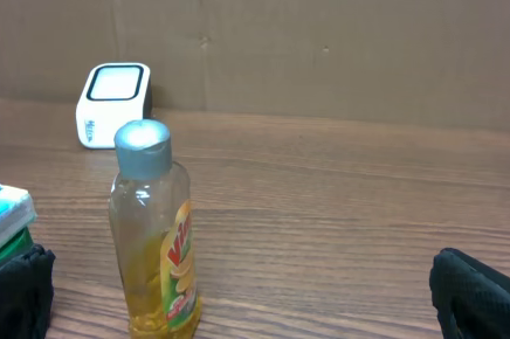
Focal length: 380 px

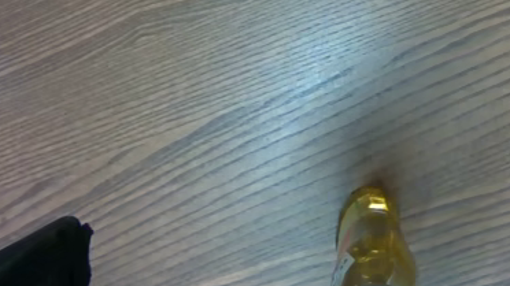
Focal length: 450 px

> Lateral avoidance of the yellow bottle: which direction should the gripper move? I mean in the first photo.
right
